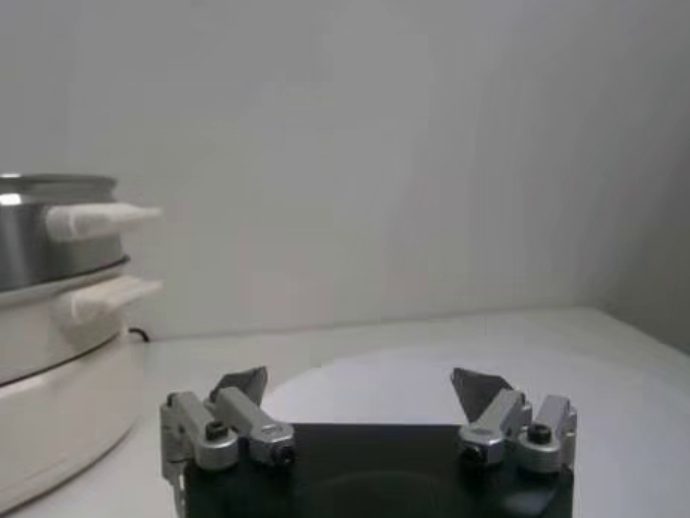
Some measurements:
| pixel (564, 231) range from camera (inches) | 27.3 |
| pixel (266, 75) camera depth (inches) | 25.9 |
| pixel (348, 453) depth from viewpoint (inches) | 6.0 |
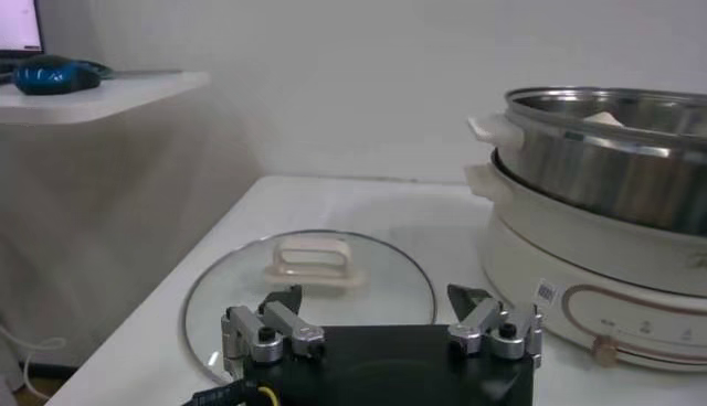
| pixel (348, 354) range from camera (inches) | 6.3 |
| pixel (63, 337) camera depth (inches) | 41.5 |
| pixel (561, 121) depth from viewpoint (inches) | 12.0 |
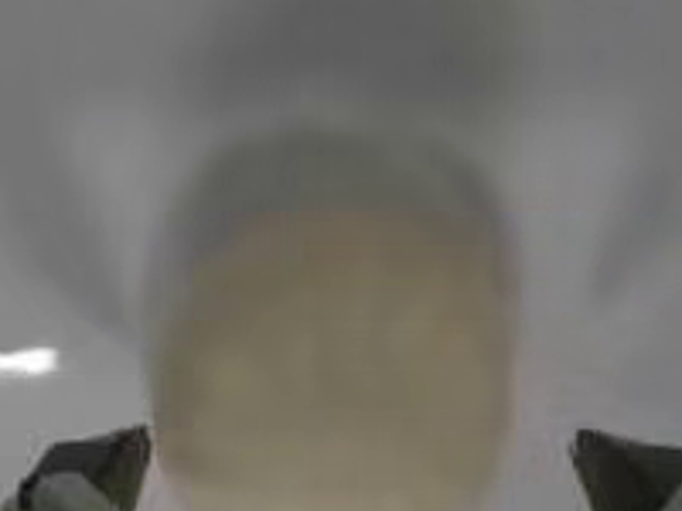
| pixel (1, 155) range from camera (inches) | 9.7 |
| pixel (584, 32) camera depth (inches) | 10.3 |
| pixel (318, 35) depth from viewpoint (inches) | 10.0 |
